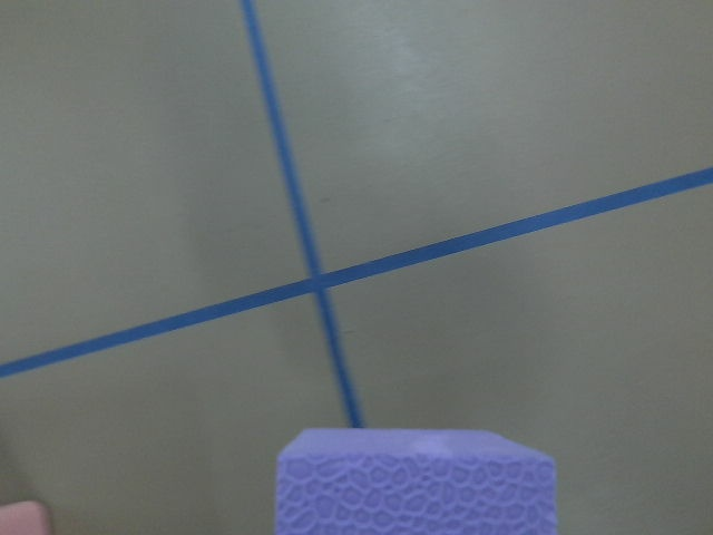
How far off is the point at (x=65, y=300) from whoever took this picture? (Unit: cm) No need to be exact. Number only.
39
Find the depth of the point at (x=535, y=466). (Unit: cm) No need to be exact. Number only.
12
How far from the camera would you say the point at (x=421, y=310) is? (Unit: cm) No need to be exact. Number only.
35
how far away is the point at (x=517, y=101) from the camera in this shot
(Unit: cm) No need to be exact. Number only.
36
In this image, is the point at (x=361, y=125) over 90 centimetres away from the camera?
no
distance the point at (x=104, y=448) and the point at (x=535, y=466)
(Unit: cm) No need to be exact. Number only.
35
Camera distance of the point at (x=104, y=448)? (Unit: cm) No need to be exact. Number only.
37
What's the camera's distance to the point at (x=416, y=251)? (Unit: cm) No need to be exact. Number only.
36
